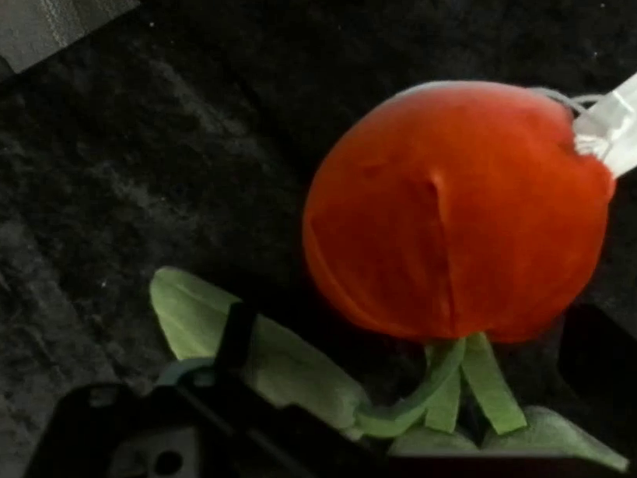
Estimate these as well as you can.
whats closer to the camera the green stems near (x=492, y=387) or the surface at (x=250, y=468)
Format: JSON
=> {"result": "surface at (x=250, y=468)"}
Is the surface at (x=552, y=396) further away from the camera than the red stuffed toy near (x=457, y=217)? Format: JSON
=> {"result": true}
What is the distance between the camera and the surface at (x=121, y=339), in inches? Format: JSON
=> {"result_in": 8.6}
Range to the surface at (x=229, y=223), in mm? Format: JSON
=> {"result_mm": 210}
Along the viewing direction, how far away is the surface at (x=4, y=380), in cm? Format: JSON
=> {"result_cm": 22.5}
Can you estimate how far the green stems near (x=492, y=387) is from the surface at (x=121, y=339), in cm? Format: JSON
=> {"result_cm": 13.7}
